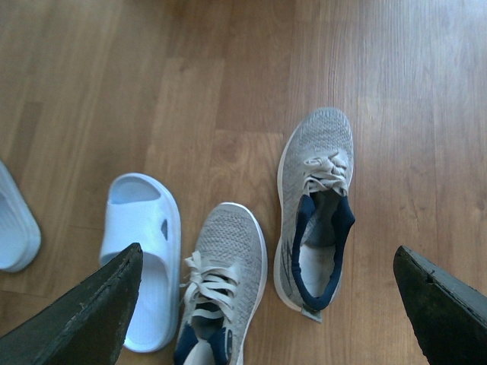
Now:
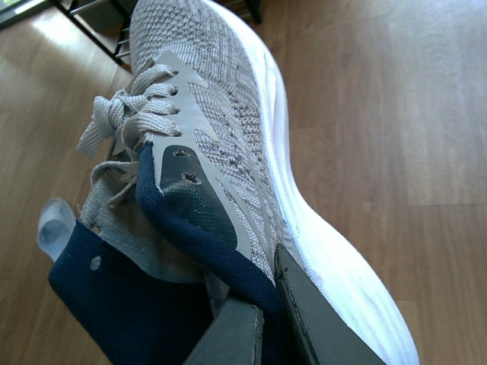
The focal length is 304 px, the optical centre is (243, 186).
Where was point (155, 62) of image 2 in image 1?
moved
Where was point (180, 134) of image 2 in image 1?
moved
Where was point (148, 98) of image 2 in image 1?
moved
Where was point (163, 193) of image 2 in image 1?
moved
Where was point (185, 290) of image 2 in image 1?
moved
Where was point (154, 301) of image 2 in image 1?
moved
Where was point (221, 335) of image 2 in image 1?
on the gripper
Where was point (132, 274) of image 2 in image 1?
moved
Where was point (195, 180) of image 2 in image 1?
moved
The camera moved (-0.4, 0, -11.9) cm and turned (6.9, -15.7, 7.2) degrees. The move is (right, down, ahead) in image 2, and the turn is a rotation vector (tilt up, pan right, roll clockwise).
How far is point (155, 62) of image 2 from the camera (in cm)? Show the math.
Same point in image 1: it moved, so can't triangulate
Estimated depth ≈ 14.5 cm
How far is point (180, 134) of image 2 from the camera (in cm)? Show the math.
Same point in image 1: it moved, so can't triangulate
Estimated depth ≈ 10.3 cm
